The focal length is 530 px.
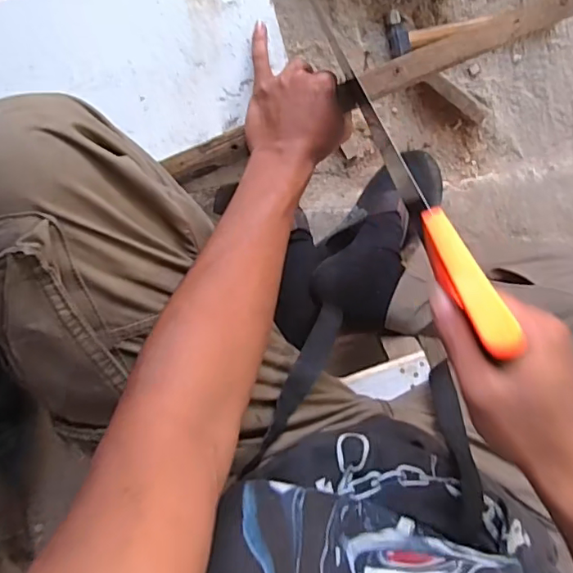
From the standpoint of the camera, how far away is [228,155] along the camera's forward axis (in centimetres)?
48.8

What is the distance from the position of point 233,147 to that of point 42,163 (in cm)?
20.8

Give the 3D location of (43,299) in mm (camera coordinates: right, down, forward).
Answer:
(-143, 1, 335)

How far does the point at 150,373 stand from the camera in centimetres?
32.0

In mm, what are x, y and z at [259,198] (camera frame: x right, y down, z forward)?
(-21, -73, 410)

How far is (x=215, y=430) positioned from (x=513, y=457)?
0.169m

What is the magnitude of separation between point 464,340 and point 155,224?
21.6 cm

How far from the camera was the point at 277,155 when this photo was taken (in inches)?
17.47

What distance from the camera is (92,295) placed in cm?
35.3

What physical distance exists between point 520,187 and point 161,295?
1.996 feet

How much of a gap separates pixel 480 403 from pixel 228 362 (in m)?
0.147

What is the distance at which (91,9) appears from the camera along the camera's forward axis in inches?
18.37

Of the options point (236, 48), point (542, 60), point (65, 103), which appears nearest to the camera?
point (65, 103)

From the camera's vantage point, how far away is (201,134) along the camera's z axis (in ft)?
1.653

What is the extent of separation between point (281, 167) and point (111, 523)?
279 millimetres

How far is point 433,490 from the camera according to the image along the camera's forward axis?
44.2 centimetres

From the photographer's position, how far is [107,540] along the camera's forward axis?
0.247 meters

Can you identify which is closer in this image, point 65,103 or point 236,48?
point 65,103

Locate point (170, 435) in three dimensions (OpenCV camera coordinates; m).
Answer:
(-0.056, 0.067, 0.293)

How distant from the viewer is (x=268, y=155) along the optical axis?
44.4cm

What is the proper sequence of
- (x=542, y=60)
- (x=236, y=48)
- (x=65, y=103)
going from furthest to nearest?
(x=542, y=60)
(x=236, y=48)
(x=65, y=103)

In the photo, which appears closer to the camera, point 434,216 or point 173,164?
point 434,216
